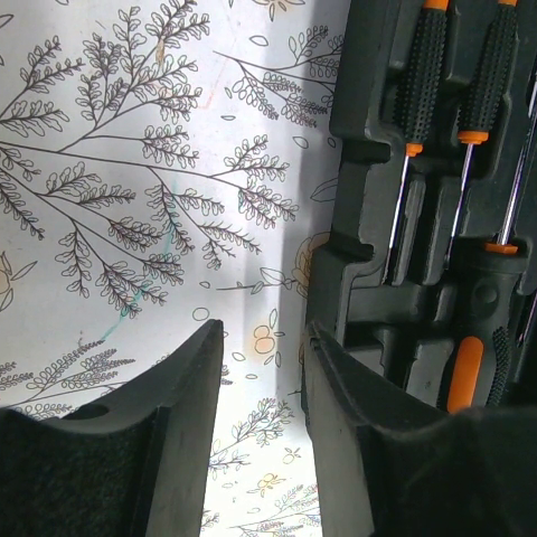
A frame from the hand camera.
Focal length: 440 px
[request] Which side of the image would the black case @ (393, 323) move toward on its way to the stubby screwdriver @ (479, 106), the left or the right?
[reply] right
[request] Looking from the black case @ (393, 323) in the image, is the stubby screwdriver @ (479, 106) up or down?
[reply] up
